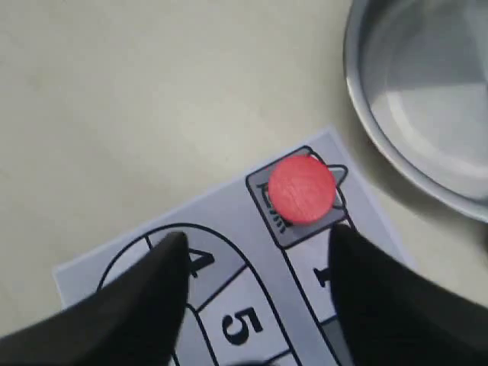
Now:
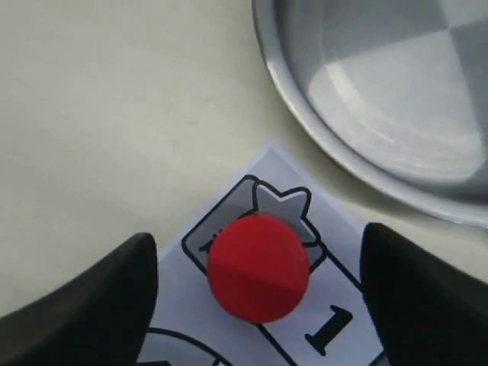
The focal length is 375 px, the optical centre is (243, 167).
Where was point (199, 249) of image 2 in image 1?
[256, 186]
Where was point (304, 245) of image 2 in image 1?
[332, 206]
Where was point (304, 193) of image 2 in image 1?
[343, 170]
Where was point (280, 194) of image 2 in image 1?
[326, 167]
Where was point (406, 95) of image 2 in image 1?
[439, 124]
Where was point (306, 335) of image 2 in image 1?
[314, 269]
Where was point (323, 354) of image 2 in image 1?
[322, 284]
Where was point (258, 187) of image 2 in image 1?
[311, 156]
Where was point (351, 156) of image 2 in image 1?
[383, 141]
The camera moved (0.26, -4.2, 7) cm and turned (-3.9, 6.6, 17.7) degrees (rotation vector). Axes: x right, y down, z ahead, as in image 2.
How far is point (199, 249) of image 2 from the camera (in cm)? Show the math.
Match in image 1: (256, 186)
Lens distortion: small
With the camera's turn undone = (256, 186) rotated by (3.9, -6.6, -17.7) degrees = (215, 163)
Disparity in y = 163 - 249 = -86 px
Pixels from centre = 163 - 167 = -4 px
Depth = (focal length * move down - pixels from centre * move ahead) / disparity = (375 * (-4.2) - (-4) * 7) / (-86) = (-1575 - (-28)) / (-86) = -1547 / (-86) = 18.0 cm
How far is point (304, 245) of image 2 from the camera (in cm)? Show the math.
Match in image 1: (332, 206)
Lens distortion: small
With the camera's turn undone = (332, 206) rotated by (3.9, -6.6, -17.7) degrees = (291, 159)
Disparity in y = 159 - 245 = -86 px
Pixels from centre = 159 - 167 = -8 px
Depth = (focal length * move down - pixels from centre * move ahead) / disparity = (375 * (-4.2) - (-8) * 7) / (-86) = (-1575 - (-56)) / (-86) = -1519 / (-86) = 17.7 cm
